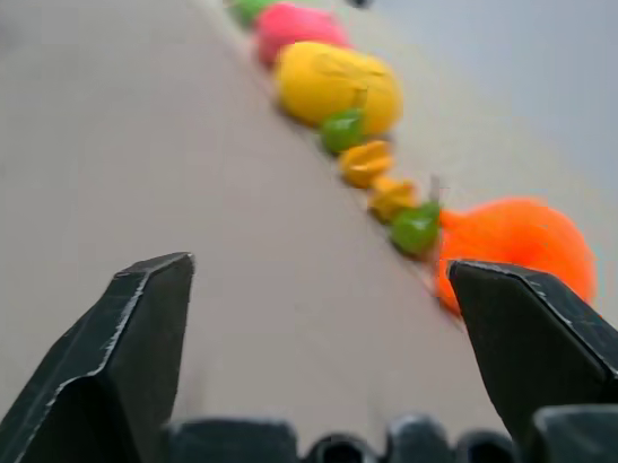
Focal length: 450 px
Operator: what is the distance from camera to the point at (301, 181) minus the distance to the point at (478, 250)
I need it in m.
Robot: 0.046 metres
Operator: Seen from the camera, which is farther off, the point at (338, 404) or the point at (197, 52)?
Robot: the point at (197, 52)
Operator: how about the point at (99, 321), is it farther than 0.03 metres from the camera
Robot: yes
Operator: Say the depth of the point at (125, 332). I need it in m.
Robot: 0.063 metres
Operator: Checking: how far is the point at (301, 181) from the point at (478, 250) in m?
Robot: 0.120 metres
